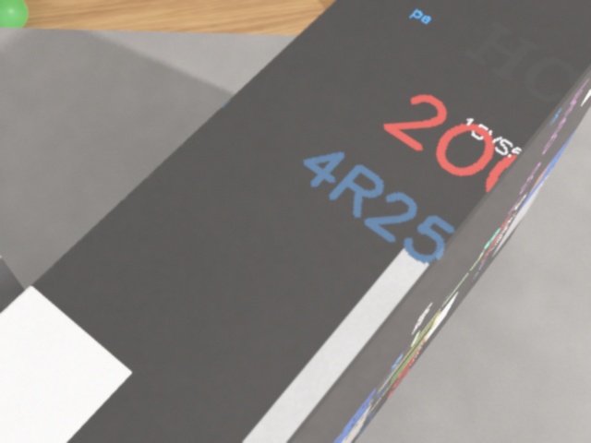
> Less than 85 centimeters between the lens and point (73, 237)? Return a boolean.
true
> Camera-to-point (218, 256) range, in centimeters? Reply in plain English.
It's about 15.9 centimeters away.
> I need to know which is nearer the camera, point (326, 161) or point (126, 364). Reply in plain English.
It's point (126, 364).
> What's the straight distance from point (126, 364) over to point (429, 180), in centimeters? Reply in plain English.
~7.4 centimeters
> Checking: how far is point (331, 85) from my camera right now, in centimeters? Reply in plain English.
Estimated at 18.0 centimeters.
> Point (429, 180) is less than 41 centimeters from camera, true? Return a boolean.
true
